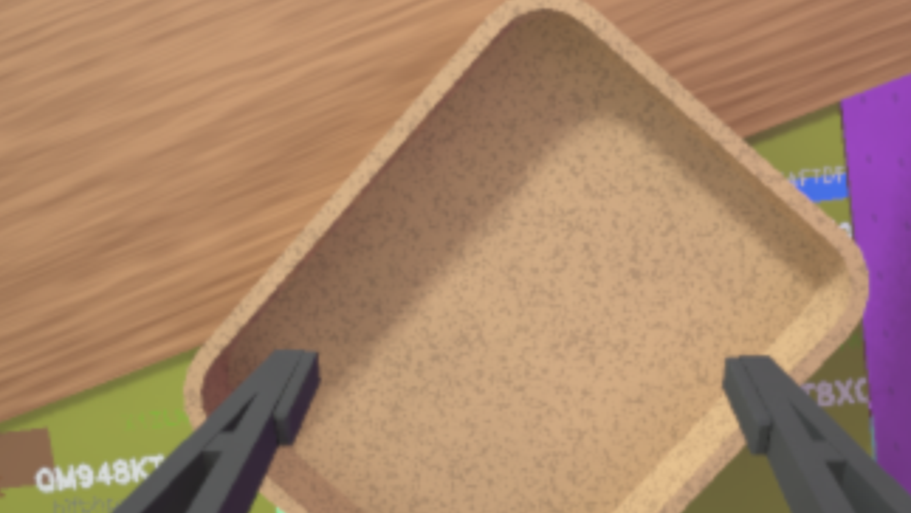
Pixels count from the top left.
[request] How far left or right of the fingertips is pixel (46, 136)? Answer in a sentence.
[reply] For the fingers to line up with pixel (46, 136), the hand should shift 6 inches to the left.
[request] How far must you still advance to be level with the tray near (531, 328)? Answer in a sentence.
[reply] Depth-wise, along the approach, the tray lies in front of the fingers by 4 inches.
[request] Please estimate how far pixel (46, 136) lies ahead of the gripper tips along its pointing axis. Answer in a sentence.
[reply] Depth-wise, along the approach, pixel (46, 136) lies in front of the fingers by 5 inches.
